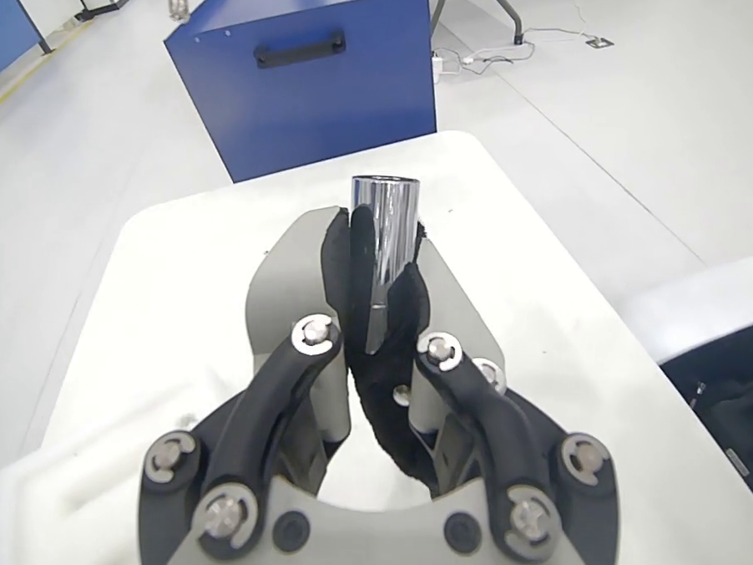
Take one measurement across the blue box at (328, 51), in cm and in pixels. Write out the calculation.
Actual span: about 40.6 cm
Edge pixels: (186, 87), (429, 26)
Span in pixels = sqrt((429 - 186)^2 + (87 - 26)^2) = 251 px
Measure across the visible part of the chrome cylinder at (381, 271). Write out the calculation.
Actual span: about 4.8 cm
Edge pixels: (378, 348), (386, 176)
Span in pixels = sqrt((386 - 378)^2 + (348 - 176)^2) = 172 px
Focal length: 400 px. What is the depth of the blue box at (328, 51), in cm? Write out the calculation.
Distance = focal length * actual span / span in pixels = 400 * 40.6 / 251 = 64.7 cm
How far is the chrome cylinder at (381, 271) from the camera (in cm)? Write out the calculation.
Distance = focal length * actual span / span in pixels = 400 * 4.8 / 172 = 11.2 cm
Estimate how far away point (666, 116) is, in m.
1.737
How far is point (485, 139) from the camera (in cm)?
181.3
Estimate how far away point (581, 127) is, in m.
1.769
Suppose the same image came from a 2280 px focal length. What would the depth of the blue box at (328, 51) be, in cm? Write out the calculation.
Distance = focal length * actual span / span in pixels = 2280 * 40.6 / 251 = 368.8 cm
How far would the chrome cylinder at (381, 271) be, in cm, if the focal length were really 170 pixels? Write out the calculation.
Distance = focal length * actual span / span in pixels = 170 * 4.8 / 172 = 4.7 cm
